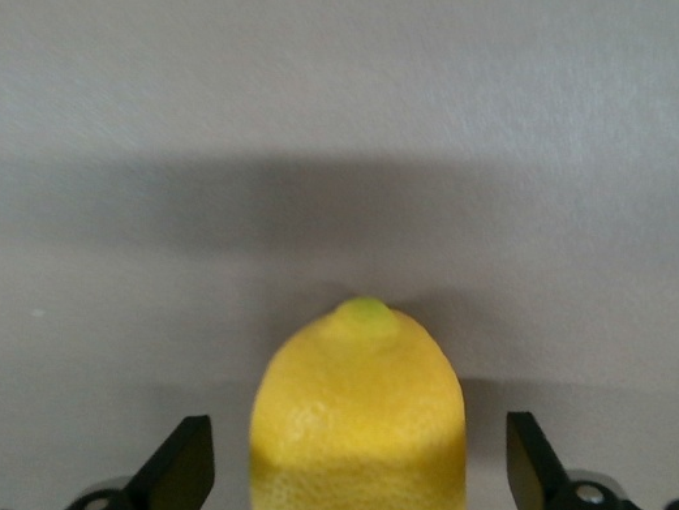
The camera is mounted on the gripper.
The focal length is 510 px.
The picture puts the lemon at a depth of 12.3 centimetres.
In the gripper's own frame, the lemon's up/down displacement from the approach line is 2.1 centimetres up.
